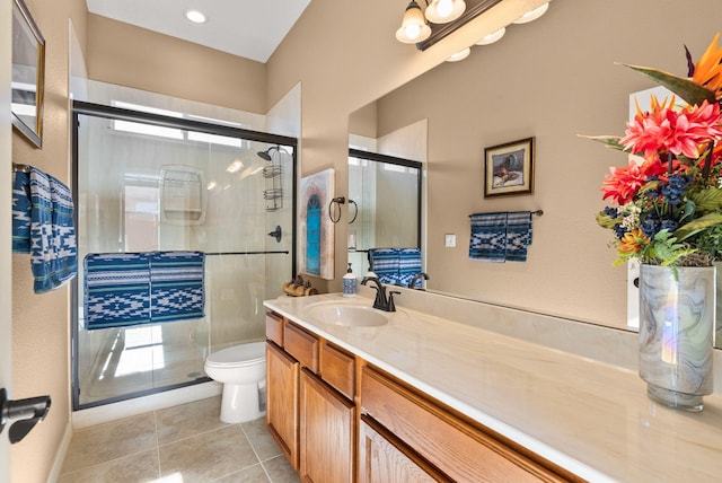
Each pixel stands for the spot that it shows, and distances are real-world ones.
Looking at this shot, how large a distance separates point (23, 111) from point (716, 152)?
1990 mm

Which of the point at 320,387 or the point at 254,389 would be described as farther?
the point at 254,389

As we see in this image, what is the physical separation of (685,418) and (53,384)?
96.3 inches

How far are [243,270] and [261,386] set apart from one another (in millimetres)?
1016

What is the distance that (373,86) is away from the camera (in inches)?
73.4

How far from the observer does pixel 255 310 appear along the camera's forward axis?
117 inches

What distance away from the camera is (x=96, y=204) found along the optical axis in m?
2.41

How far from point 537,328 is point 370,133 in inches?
52.5

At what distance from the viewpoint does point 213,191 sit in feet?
9.26

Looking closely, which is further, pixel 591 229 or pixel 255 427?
pixel 255 427

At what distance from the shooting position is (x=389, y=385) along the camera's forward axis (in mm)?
973

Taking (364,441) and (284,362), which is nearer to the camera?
(364,441)

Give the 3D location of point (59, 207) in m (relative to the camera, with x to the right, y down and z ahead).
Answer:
(-1.19, -0.14, 1.30)

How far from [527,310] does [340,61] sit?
1902 millimetres

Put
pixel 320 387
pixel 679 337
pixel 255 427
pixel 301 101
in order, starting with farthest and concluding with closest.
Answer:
pixel 301 101, pixel 255 427, pixel 320 387, pixel 679 337

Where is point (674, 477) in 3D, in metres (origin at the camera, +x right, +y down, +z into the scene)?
(0.48, 0.36, 0.51)

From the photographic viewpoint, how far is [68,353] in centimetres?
201

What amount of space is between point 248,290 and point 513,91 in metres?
2.60

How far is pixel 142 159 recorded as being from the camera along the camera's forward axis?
2557 millimetres

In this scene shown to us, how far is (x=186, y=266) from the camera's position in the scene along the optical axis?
8.01ft

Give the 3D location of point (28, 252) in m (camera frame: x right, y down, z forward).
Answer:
(-1.09, 0.04, 1.07)

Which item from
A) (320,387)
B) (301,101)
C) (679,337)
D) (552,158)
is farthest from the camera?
(301,101)

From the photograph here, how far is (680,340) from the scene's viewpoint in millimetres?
668
